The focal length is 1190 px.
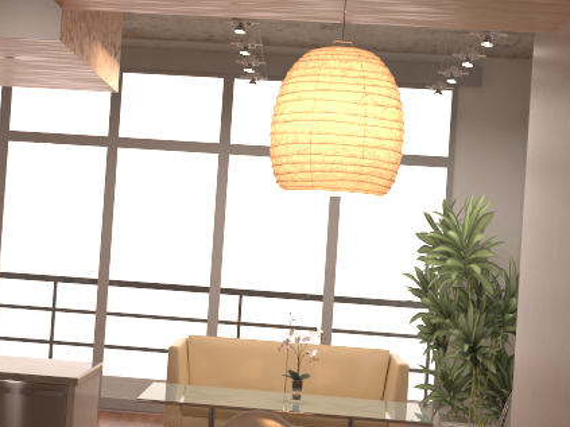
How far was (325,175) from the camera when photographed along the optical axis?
139 inches

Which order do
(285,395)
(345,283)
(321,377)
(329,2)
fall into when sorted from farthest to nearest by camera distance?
(345,283)
(321,377)
(285,395)
(329,2)

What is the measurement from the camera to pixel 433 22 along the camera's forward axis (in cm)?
621

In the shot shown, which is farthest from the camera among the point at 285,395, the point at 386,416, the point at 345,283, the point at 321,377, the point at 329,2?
the point at 345,283

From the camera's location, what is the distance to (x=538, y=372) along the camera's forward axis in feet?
20.0

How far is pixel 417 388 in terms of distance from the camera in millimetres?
10685

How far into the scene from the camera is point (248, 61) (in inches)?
358

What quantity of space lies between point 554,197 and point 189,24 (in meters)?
4.73

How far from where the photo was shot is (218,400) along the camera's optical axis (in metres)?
7.74

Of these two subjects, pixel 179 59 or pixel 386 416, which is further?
pixel 179 59

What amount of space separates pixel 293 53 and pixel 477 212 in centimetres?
259

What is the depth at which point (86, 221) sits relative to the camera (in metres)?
10.7

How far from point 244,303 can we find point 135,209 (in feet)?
4.29

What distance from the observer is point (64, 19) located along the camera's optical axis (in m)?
6.42

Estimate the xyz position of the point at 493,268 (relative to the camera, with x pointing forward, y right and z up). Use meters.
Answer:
(9.03, 1.54, -0.41)

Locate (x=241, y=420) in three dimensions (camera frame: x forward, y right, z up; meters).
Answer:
(5.19, -0.19, -0.90)

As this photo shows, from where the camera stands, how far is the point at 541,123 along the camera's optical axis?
6.45 m

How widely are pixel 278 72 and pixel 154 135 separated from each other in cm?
126

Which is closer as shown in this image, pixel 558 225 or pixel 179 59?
pixel 558 225

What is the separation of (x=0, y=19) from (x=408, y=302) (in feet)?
17.7

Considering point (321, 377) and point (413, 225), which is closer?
point (321, 377)

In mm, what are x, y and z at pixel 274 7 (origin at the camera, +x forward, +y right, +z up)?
(6031, -57, 1042)

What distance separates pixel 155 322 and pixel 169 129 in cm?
175
